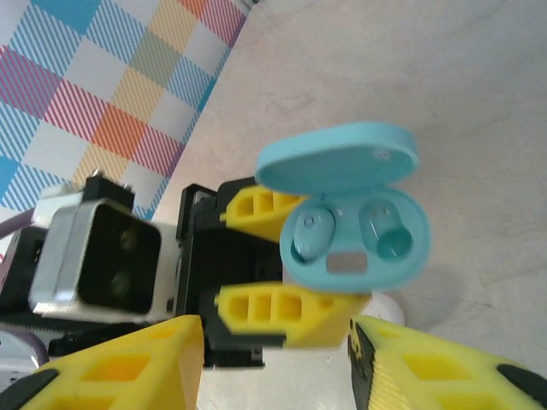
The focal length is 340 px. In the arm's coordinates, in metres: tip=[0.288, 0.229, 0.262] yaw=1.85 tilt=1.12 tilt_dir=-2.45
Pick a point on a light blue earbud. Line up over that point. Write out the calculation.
Light blue earbud: at (314, 231)
Spot straight below the gripper: (478, 369)
Error right in the image ≈ -0.001 m
Error up in the image ≈ 0.042 m
Image right, in the arm's axes = (cos(yaw), sin(yaw)) = (cos(1.85), sin(1.85)) = (-0.276, 0.961)
Image up, in the arm's axes = (-sin(yaw), cos(yaw)) = (-0.961, -0.276)
Move = error right × image right + error up × image up = -0.001 × (-0.276, 0.961) + 0.042 × (-0.961, -0.276) = (-0.040, -0.013) m
Goal = tip + move = (0.288, 0.229) + (-0.040, -0.013) = (0.248, 0.216) m
Distance to move = √((-0.040)² + (-0.013)²) = 0.042 m
Lined up to begin with (within 0.02 m)? 0.042 ≥ 0.02, so no
